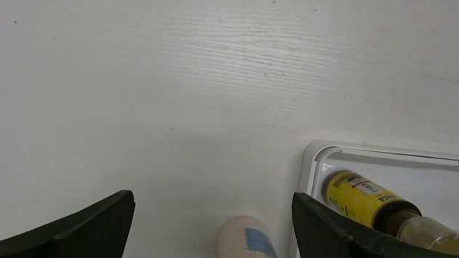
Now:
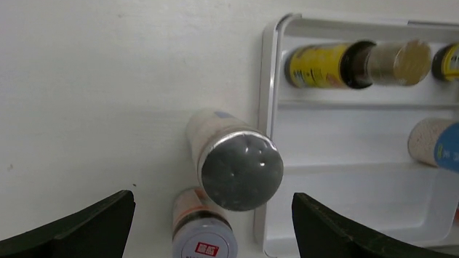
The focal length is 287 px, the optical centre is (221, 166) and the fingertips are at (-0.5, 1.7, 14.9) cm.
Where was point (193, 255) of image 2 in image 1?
out of view
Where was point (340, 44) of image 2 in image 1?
[379, 193]
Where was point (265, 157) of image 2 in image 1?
out of view
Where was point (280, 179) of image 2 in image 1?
out of view
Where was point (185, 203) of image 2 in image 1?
out of view
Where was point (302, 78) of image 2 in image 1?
[338, 209]
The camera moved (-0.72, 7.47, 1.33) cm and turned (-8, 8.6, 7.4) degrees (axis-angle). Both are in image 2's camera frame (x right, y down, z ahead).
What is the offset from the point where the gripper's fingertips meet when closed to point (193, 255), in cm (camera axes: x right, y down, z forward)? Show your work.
Same point in image 1: out of view, so can't triangulate
Depth by eye ~ 26.2 cm
Right of the camera = (x - centre x) * depth / focal length = (193 - 221) * 26.2 / 287 = -2.6 cm
Down from the camera = (y - centre y) * depth / focal length = (255 - 166) * 26.2 / 287 = 8.1 cm
Offset = (right, down, depth) - fingertips = (-2.6, 8.1, 26.2) - (-0.5, 1.7, 14.9) = (-2.1, 6.4, 11.3) cm
Between the fingers? no
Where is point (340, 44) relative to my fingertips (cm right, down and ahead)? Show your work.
Same point in image 1: (379, 193)
Lens distortion: small
Without the rotation = (379, 193) rotated by (8, -8.6, -7.4) degrees = (326, 136)
Disparity in y = 136 - 44 = 92 px
Pixels from centre = 136 - 166 = -30 px
Depth = (focal length * move down - pixels from centre * move ahead) / disparity = (287 * 7.47 - (-30) * 1.33) / 92 = (2143.89 - (-39.9)) / 92 = 2183.79 / 92 = 23.7 cm
Right of the camera ~ 10.0 cm
Down from the camera ~ -10.2 cm
Offset = (right, down, depth) - fingertips = (10.0, -10.2, 23.7) - (-0.5, 1.7, 14.9) = (10.5, -11.9, 8.8) cm
Between the fingers? no
